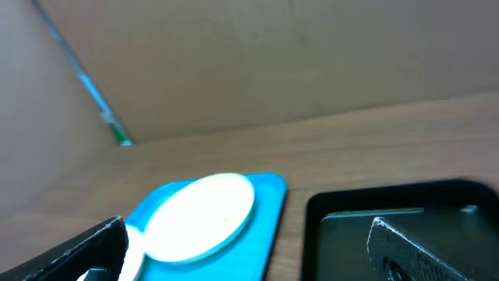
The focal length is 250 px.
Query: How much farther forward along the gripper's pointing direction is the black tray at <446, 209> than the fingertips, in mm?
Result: 149 mm.
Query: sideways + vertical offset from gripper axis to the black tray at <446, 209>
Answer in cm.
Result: Right: 21.8 cm, then down: 11.4 cm.
